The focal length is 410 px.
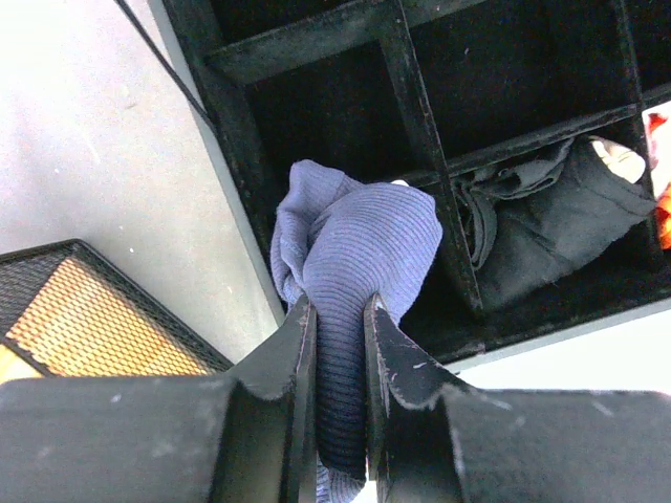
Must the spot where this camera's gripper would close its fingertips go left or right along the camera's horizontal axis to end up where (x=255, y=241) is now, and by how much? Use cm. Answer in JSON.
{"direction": "left", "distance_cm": 3.7}

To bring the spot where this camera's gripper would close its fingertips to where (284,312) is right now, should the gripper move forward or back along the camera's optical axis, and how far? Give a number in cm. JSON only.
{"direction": "forward", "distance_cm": 3.0}

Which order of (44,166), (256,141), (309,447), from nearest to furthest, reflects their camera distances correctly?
(309,447)
(256,141)
(44,166)

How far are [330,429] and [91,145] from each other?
228mm

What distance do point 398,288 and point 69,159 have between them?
22.3 cm

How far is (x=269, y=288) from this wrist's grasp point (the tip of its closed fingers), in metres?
0.042

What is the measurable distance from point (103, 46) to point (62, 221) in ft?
0.354

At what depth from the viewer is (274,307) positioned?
179 mm

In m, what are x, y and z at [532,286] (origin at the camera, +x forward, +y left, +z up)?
(0.196, -0.092, -0.017)

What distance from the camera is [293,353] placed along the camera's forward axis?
9.1cm

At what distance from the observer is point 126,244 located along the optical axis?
255mm

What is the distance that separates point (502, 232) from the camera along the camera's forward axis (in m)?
0.206

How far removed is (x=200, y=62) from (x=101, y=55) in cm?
10.6

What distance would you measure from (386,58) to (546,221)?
0.369ft

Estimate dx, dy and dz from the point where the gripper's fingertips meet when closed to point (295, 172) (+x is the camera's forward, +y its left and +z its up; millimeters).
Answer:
(31, 21, 54)

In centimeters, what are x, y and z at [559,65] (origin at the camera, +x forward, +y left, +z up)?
(21.4, -11.6, 9.9)

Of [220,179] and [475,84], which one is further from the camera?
[475,84]

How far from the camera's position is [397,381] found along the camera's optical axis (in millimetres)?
73

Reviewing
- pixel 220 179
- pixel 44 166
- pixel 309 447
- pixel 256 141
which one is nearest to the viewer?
pixel 309 447

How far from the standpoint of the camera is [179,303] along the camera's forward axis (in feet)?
0.855

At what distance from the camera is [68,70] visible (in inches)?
9.23

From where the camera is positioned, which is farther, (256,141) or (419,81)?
(256,141)

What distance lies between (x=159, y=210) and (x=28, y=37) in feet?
0.393

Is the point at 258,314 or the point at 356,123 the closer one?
the point at 356,123

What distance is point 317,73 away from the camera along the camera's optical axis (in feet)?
0.746

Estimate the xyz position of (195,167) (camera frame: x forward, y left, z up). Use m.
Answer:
(0.242, 0.086, 0.050)

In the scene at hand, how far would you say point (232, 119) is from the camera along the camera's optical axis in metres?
0.186
